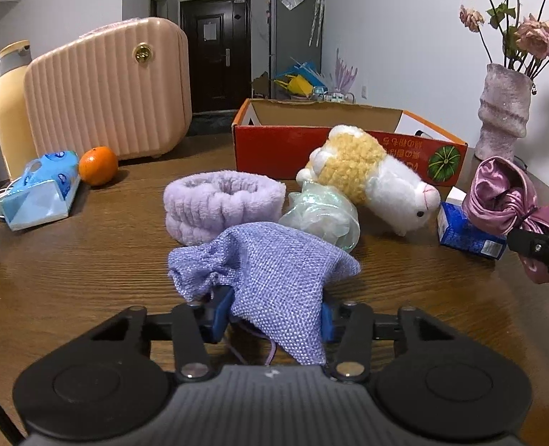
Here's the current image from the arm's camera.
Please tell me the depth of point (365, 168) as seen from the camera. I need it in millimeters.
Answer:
190 millimeters
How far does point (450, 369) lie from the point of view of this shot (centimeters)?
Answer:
5.0 centimeters
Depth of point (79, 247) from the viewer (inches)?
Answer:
8.5 inches
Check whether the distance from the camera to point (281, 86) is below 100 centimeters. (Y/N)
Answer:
N
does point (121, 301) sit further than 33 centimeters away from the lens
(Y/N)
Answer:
N
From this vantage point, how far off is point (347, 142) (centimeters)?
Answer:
19.4 centimeters
